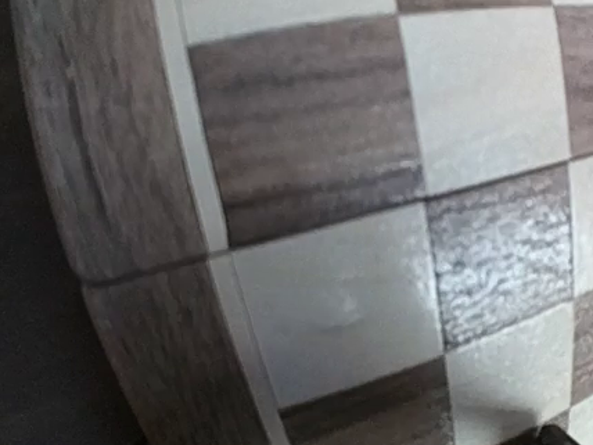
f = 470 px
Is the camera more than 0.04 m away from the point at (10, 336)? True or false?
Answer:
True
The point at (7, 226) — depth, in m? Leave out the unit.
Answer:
0.082
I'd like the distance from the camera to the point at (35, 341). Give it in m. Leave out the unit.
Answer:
0.088
